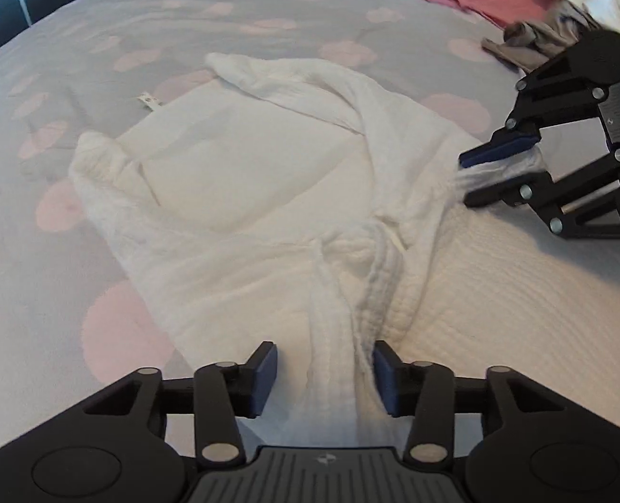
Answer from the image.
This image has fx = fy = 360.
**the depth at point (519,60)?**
35.8 centimetres

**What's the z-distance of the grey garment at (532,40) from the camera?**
35.5 centimetres

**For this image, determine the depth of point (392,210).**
19.8 centimetres

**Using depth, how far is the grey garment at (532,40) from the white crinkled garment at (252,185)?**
43.7 centimetres

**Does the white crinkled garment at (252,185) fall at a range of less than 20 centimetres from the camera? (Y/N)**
N

